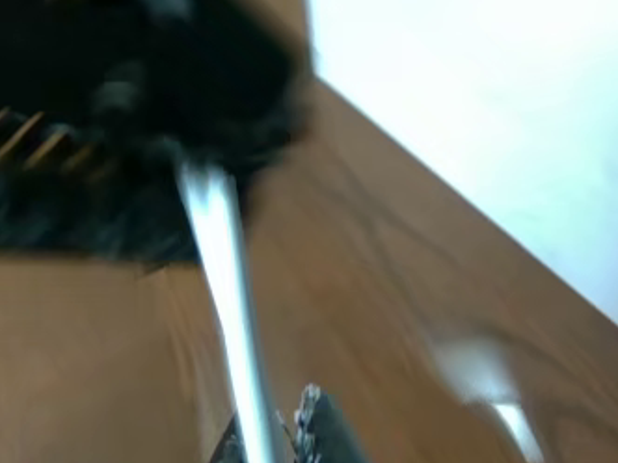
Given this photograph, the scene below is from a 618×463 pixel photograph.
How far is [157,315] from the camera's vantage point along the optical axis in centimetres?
59.7

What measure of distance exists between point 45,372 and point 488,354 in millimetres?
404

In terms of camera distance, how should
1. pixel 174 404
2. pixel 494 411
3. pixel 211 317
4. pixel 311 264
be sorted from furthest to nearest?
pixel 311 264 → pixel 211 317 → pixel 174 404 → pixel 494 411

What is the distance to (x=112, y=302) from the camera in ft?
2.02

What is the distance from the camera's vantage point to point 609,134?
460 mm

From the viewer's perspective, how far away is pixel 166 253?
0.258 ft

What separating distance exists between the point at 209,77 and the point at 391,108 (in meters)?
0.71

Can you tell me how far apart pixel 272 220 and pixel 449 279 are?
0.686 ft

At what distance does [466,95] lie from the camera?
0.60 meters

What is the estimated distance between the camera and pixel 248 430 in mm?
77

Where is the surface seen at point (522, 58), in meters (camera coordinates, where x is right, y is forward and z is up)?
(0.177, 0.513, 0.144)

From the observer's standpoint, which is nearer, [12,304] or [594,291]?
[594,291]

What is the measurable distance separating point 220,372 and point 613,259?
1.133 ft

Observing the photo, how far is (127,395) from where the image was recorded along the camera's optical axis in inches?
20.76

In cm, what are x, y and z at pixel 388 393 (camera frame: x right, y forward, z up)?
(6.5, 50.4, -13.4)

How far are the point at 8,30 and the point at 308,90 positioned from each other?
2.869ft

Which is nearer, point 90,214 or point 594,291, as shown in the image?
point 90,214

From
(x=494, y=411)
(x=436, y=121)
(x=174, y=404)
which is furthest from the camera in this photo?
(x=436, y=121)

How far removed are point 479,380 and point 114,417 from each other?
0.31 meters

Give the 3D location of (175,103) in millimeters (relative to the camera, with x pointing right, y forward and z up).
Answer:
(-13, 60, 13)

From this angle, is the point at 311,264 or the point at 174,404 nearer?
the point at 174,404

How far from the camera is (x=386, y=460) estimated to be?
0.46 m

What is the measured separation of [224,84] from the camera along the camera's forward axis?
0.06 m
